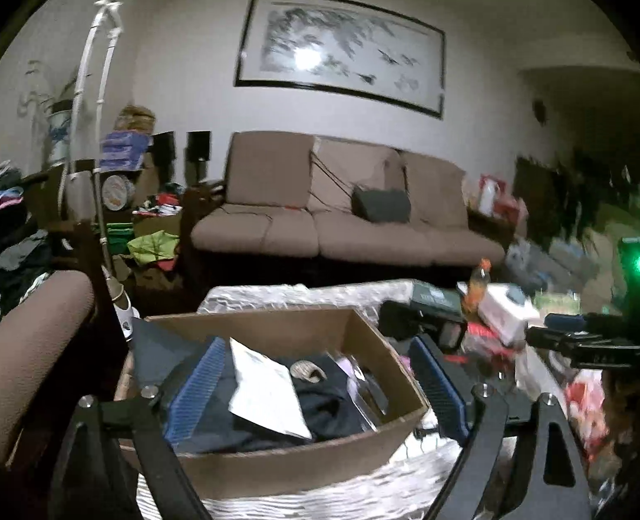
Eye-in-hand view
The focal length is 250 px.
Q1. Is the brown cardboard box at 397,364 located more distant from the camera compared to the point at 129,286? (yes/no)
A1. No.

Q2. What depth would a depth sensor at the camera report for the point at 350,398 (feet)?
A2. I'd estimate 1.0 feet.

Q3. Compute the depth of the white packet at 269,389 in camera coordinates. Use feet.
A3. It's about 0.8 feet away.

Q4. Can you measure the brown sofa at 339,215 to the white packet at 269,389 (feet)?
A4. Looks like 4.4 feet.

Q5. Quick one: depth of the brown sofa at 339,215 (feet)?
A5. I'd say 4.9 feet.

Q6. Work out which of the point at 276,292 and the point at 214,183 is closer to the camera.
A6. Looks like the point at 276,292.

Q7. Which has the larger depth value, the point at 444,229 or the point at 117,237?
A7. The point at 444,229 is the farther one.

